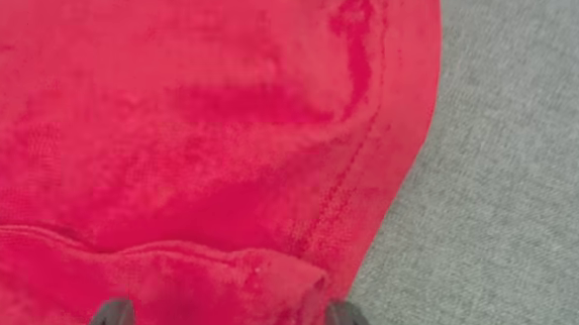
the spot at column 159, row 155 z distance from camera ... 148mm
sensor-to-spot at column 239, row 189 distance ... 143mm
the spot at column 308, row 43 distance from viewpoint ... 163mm
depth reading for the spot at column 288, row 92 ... 155mm
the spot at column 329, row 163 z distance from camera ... 148mm
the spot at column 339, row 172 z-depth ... 148mm
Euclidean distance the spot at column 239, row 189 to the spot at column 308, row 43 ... 52mm
